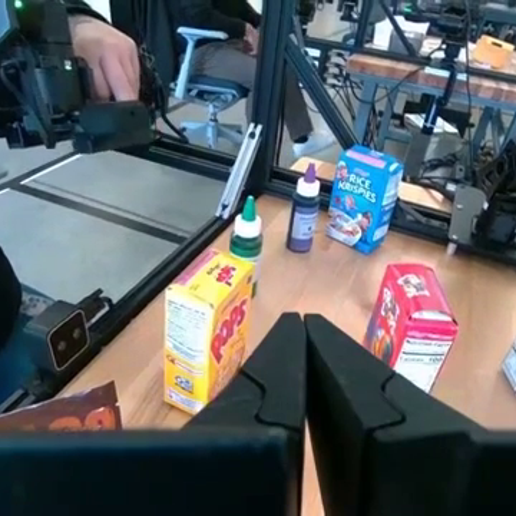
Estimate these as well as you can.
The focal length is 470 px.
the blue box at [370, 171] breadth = 8.2 cm
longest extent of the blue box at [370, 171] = 12.8 cm
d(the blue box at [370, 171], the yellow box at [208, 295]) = 33.1 cm
